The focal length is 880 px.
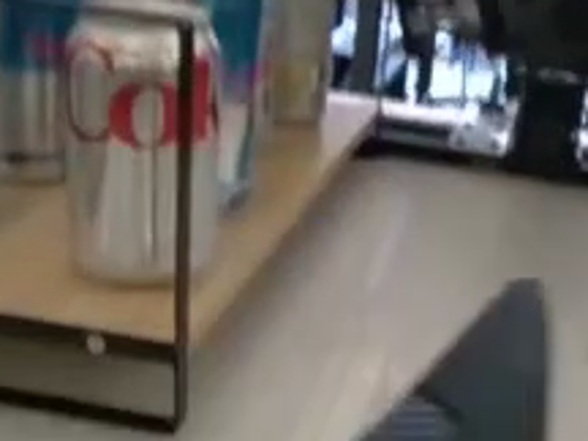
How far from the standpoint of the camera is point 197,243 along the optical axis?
432 mm

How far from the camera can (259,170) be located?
577 mm

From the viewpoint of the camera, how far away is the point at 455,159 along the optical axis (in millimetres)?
747

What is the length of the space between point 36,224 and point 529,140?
41.5cm

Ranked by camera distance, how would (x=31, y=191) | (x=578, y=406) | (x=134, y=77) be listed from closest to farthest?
(x=134, y=77) → (x=578, y=406) → (x=31, y=191)

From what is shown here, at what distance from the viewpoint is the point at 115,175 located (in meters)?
0.403

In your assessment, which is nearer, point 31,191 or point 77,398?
point 77,398

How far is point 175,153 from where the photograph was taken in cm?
39.9

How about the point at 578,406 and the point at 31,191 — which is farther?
the point at 31,191

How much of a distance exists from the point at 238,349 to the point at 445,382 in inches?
15.91

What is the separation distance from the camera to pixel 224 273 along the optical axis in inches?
17.62

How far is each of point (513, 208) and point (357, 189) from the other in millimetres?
122

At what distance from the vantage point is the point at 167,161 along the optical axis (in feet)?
1.311

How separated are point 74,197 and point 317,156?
0.227 meters

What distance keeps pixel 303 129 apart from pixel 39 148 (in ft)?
0.655

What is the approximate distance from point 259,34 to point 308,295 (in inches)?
6.05

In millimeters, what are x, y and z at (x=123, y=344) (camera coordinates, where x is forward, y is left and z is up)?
(394, 67, -51)

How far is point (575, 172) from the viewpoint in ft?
2.370

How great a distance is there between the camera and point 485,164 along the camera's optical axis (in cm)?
74.2

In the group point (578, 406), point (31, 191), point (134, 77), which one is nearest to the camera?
point (134, 77)

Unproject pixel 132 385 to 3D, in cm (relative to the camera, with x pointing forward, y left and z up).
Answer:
(42.3, 6.9, -7.3)

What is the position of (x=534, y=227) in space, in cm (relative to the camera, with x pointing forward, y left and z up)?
(64.3, -18.0, -0.6)
